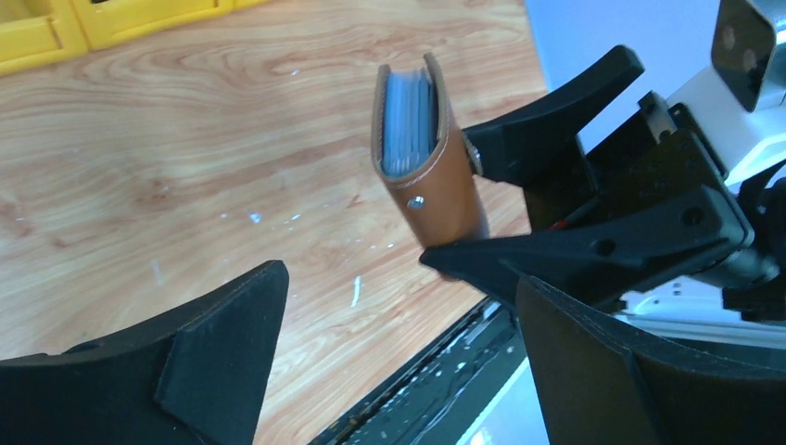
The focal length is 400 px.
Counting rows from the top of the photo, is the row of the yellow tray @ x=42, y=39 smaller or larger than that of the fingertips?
smaller

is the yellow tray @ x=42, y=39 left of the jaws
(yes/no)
yes

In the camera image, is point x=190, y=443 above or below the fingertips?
below

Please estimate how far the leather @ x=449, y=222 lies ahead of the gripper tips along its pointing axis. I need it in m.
0.036 m

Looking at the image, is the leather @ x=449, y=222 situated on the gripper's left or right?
right

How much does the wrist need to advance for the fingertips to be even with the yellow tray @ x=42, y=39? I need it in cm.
17.1 cm

